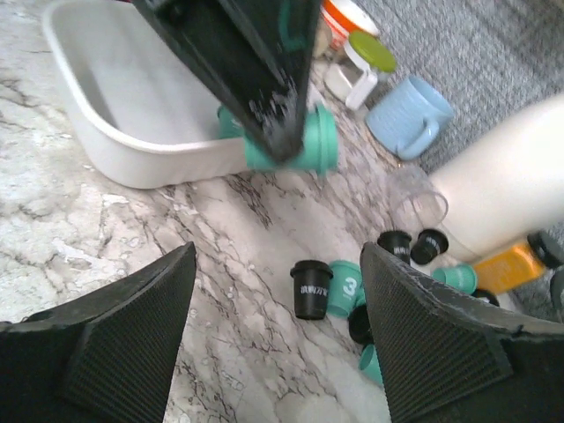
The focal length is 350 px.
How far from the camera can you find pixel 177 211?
0.937 feet

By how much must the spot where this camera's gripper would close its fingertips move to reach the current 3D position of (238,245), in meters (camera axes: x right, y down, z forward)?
(-0.033, 0.009, 0.148)

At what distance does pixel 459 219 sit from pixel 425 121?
0.140 meters

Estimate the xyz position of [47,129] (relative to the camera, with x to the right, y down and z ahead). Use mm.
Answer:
(-184, -66, 266)

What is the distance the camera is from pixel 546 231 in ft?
1.312

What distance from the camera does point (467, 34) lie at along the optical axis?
518 millimetres

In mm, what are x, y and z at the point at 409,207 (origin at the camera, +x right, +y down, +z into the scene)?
(164, -8, 453)

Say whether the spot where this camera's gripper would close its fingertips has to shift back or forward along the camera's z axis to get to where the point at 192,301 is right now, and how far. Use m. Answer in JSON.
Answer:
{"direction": "forward", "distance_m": 0.101}

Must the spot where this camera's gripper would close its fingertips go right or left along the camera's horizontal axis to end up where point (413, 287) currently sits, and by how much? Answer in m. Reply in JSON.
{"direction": "right", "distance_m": 0.042}

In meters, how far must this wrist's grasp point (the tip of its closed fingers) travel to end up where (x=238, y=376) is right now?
0.132

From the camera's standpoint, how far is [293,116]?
5.87 inches

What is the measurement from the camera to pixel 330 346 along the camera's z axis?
286 mm

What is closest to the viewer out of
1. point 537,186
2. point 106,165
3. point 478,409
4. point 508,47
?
point 478,409

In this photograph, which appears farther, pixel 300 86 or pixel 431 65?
pixel 431 65

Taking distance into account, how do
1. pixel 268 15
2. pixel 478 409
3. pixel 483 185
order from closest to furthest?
pixel 478 409, pixel 268 15, pixel 483 185

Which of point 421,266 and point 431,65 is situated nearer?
point 421,266

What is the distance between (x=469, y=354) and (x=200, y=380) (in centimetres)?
20.0

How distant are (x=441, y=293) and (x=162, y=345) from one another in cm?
8.4

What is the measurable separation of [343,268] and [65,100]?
254 mm

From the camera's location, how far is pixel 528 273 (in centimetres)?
36.8

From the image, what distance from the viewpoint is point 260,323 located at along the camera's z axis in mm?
267

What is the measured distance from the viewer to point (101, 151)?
0.233m

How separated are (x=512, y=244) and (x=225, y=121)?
34.2 cm

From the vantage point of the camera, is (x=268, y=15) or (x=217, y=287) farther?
(x=217, y=287)

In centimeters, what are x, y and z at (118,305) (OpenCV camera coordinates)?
(-4.0, 2.2, 8.3)

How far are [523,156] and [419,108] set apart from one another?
0.478 ft

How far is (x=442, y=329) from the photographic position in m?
0.076
